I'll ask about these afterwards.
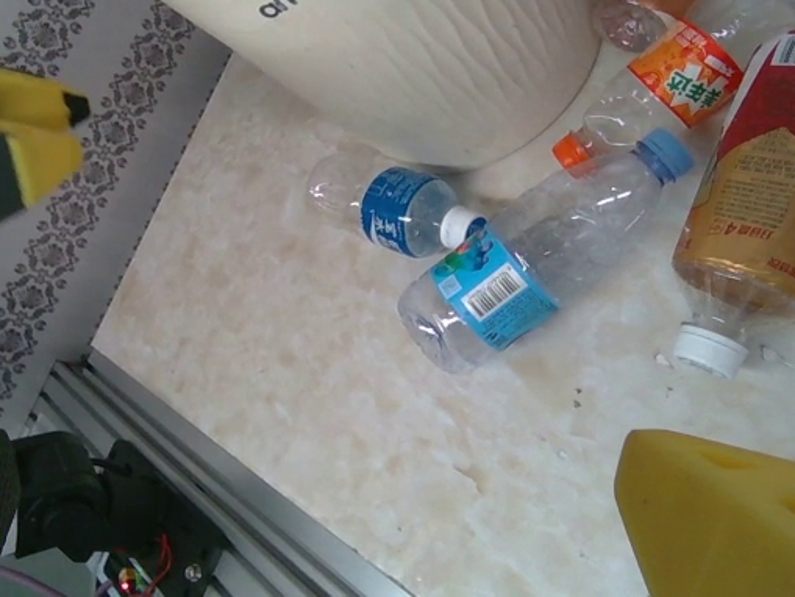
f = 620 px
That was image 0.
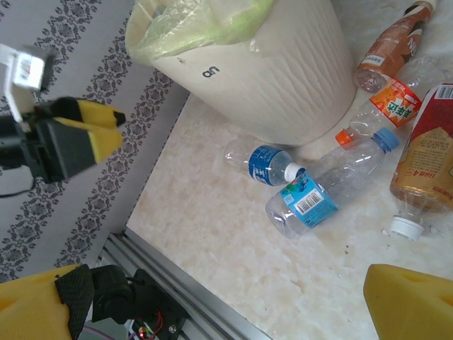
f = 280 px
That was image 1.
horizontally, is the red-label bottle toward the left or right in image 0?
right
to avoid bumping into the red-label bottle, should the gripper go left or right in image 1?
left
